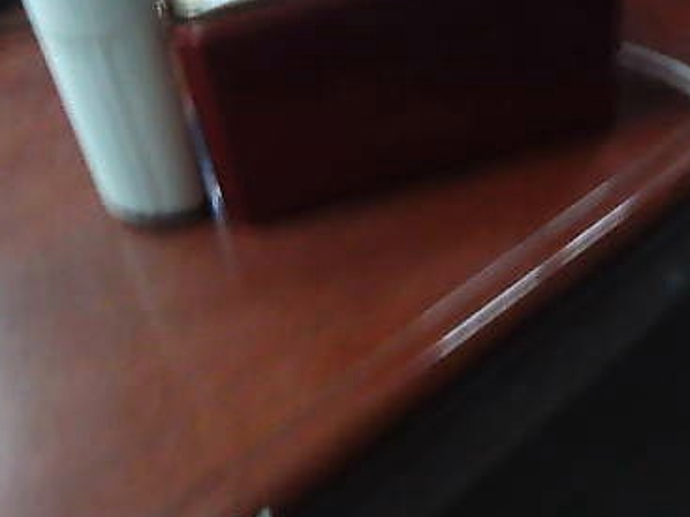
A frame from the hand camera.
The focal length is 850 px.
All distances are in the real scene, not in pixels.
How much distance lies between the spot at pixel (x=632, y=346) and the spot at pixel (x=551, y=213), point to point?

about 0.061 metres

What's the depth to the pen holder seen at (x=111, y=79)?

about 0.284 metres

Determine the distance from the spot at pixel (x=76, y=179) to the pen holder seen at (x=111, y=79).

about 0.089 metres

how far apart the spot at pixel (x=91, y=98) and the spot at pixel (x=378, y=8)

about 0.104 metres

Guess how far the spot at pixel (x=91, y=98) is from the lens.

about 0.292 metres

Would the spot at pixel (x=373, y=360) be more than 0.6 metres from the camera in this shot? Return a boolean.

false

